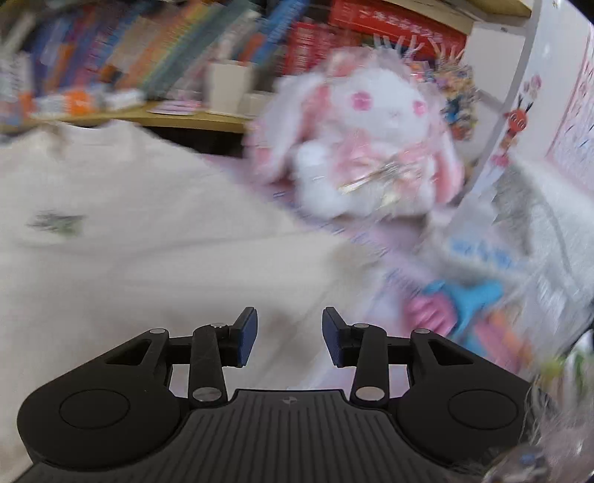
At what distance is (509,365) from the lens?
17.1 centimetres

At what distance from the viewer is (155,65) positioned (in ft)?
1.060

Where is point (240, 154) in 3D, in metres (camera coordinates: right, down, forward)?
(-0.062, -0.125, 0.354)

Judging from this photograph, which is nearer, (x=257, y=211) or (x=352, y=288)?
(x=352, y=288)

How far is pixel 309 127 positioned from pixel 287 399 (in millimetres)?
240

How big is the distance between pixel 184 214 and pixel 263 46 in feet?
0.832

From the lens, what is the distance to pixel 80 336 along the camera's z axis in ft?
0.515

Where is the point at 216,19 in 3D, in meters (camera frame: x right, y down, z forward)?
(-0.098, -0.317, 0.280)

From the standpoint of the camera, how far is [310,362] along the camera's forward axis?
0.181 meters

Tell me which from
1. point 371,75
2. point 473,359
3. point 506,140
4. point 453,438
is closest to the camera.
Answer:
point 453,438

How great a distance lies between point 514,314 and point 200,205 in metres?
0.342

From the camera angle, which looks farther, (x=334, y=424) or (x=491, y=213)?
(x=491, y=213)

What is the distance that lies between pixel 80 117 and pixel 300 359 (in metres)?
0.469

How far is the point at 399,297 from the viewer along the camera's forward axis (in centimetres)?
23.2

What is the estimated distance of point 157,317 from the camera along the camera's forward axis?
0.606 feet

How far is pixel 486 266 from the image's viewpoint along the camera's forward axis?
0.237 metres

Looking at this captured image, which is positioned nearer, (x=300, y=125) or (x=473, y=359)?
(x=473, y=359)

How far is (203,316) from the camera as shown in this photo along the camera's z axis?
0.193 m

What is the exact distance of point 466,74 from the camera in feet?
0.921

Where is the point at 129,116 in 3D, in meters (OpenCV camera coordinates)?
(-0.237, -0.196, 0.334)

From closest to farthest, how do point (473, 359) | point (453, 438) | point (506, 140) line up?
1. point (453, 438)
2. point (473, 359)
3. point (506, 140)

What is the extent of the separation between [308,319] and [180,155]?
268mm

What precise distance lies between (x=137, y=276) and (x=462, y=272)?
29.6cm
